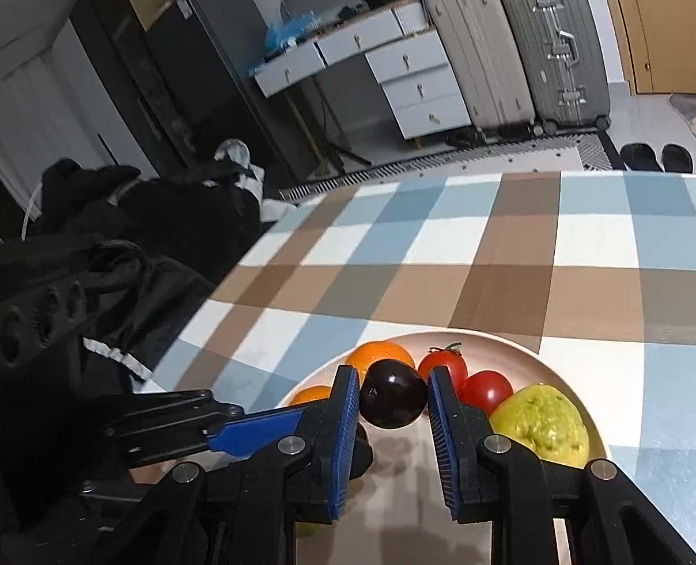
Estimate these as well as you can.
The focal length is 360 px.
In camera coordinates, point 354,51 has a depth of 1.49 meters.
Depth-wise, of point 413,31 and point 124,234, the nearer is point 124,234.
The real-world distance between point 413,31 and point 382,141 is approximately 0.88 meters.
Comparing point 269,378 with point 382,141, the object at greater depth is point 382,141.
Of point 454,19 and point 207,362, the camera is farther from point 454,19.
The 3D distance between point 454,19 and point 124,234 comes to 1.48 meters.
